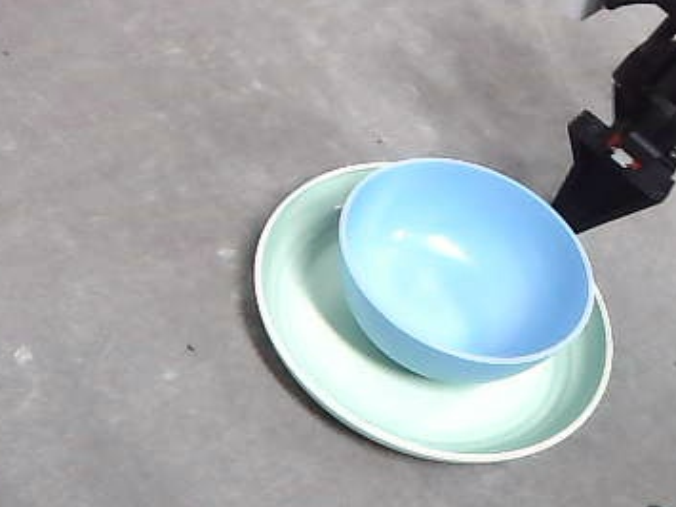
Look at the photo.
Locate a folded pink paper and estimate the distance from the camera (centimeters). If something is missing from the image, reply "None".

None

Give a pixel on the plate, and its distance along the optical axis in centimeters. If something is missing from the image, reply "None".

(317, 319), 46.1 cm

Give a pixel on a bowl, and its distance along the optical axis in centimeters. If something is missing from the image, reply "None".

(463, 265), 50.5 cm

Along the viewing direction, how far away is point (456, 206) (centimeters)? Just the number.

49.7

